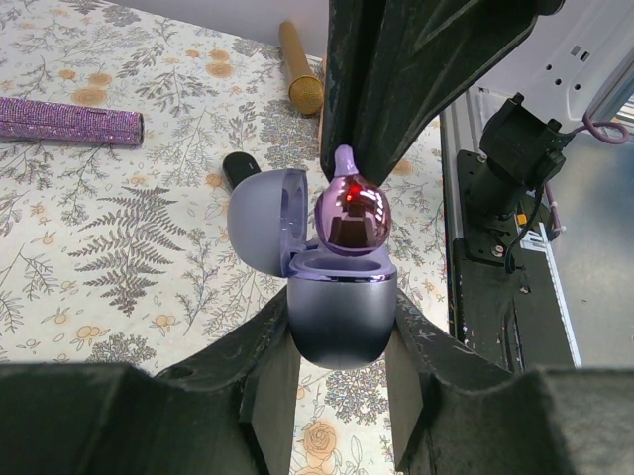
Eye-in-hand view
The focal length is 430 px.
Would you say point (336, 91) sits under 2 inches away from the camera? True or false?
false
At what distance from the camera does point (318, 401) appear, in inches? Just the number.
14.2
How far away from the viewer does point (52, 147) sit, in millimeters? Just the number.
492
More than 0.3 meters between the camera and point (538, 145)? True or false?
true
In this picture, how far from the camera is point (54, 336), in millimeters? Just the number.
361
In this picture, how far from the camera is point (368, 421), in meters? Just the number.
0.354
